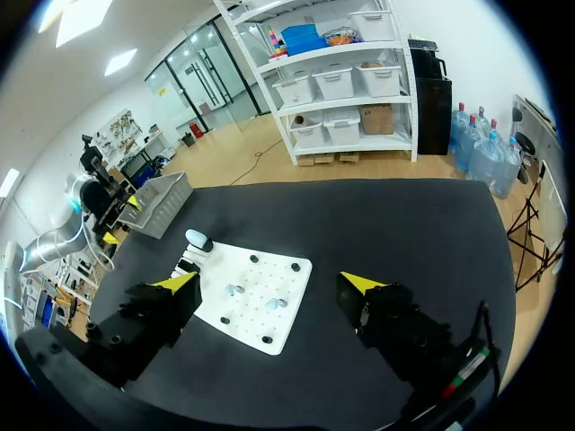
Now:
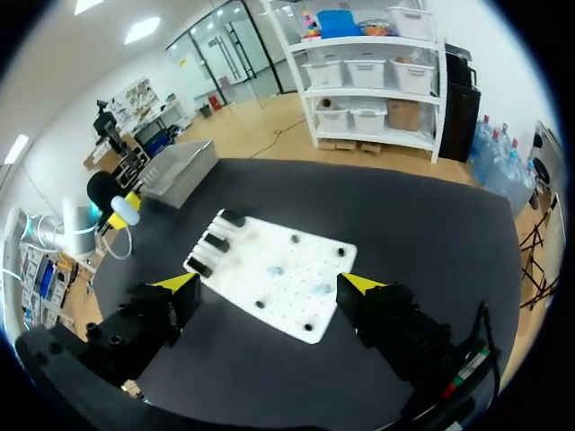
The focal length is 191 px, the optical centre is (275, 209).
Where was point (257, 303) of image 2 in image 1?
[222, 319]
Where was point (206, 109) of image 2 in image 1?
[188, 138]
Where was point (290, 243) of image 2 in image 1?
[250, 263]
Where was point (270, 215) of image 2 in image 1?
[234, 239]
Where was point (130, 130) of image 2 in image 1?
[116, 164]
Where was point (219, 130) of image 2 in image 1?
[202, 158]
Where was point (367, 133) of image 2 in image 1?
[344, 143]
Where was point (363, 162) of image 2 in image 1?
[343, 174]
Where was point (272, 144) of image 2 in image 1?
[253, 167]
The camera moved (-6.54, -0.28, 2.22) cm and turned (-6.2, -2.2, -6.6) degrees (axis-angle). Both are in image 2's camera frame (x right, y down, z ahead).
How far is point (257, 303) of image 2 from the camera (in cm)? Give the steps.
In image 1: (222, 319)
Lens distortion: too large to triangulate
Estimated depth ~ 25.1 cm
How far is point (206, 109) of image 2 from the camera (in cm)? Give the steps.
In image 1: (188, 138)
Lens distortion: too large to triangulate
Estimated depth ~ 374.9 cm
